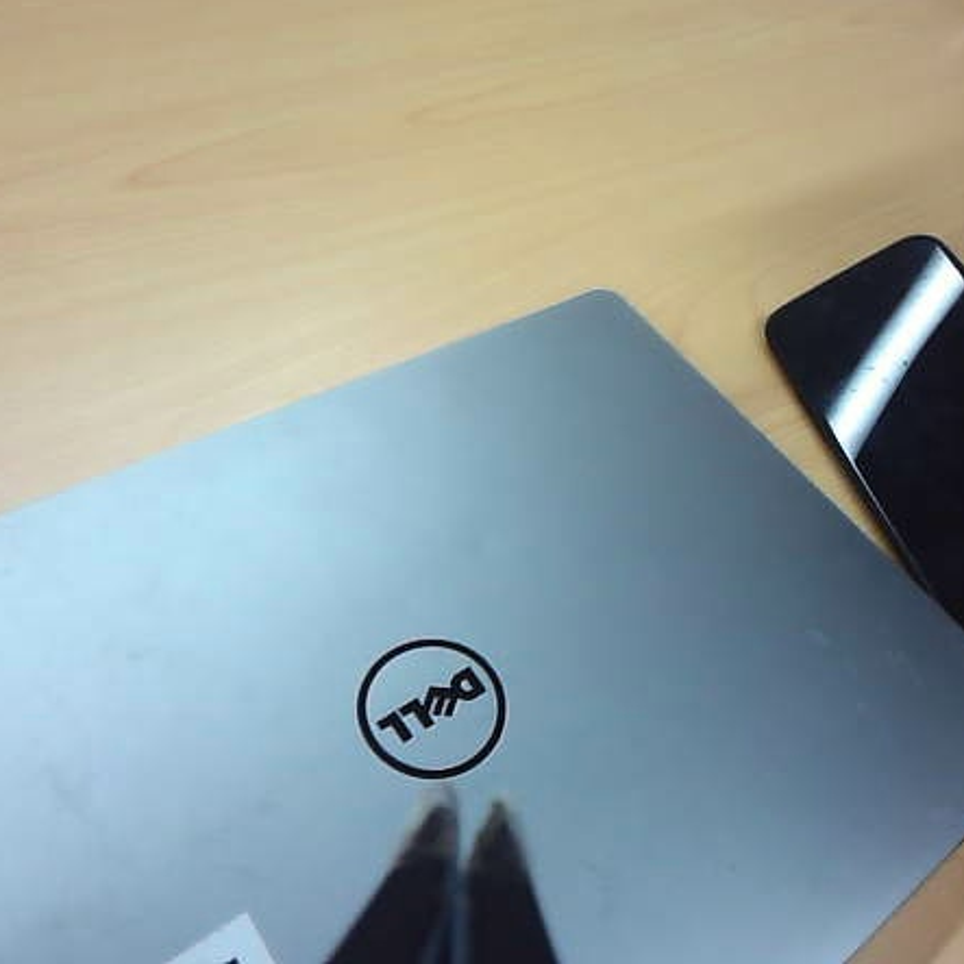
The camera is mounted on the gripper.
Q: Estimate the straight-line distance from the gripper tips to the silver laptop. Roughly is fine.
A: 21 centimeters
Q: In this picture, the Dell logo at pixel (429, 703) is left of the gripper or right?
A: left
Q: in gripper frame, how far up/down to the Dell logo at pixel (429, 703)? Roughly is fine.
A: 11 centimeters down
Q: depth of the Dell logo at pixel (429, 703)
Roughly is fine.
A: 27 centimeters
